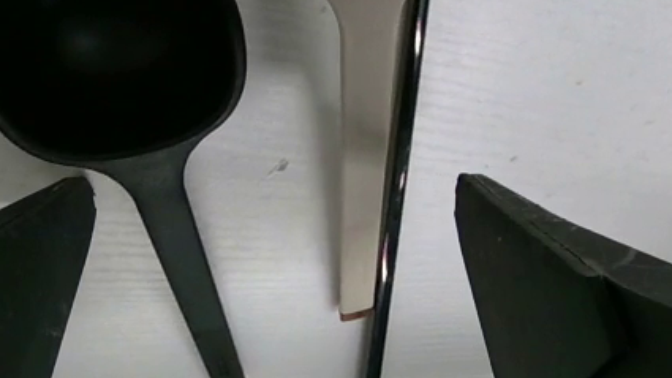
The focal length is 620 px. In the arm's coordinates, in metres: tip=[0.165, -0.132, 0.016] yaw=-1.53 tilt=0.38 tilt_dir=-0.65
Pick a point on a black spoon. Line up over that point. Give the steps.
Black spoon: pixel (100, 40)
Spot straight below the gripper: (258, 160)
Offset right in the image ≈ -0.031 m
Offset up in the image ≈ 0.049 m
Image right, in the arm's axes = (cos(yaw), sin(yaw)) = (cos(-1.53), sin(-1.53)) = (0.041, -0.999)
Image up, in the arm's axes = (-sin(yaw), cos(yaw)) = (0.999, 0.041)
Move = offset right * image right + offset up * image up = -0.031 * (0.041, -0.999) + 0.049 * (0.999, 0.041) = (0.048, 0.033) m
Target = tip + move = (0.165, -0.132) + (0.048, 0.033) = (0.213, -0.099) m
Distance to move = sqrt(0.048^2 + 0.033^2) = 0.058 m
Lined up before moving (within 0.02 m)? 0.058 >= 0.02, so no
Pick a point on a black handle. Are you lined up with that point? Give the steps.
Black handle: pixel (152, 179)
Spot straight below the gripper: (258, 160)
Offset right in the image ≈ -0.026 m
Offset up in the image ≈ 0.018 m (measured parallel to the ground, though from here the point appears below the landing spot)
Image right, in the arm's axes = (cos(yaw), sin(yaw)) = (cos(-1.53), sin(-1.53)) = (0.041, -0.999)
Image up, in the arm's axes = (-sin(yaw), cos(yaw)) = (0.999, 0.041)
Move = offset right * image right + offset up * image up = -0.026 * (0.041, -0.999) + 0.018 * (0.999, 0.041) = (0.017, 0.027) m
Target = tip + move = (0.165, -0.132) + (0.017, 0.027) = (0.182, -0.105) m
Distance to move = sqrt(0.017^2 + 0.027^2) = 0.032 m
Lined up (within 0.02 m)? 0.032 >= 0.02, so no
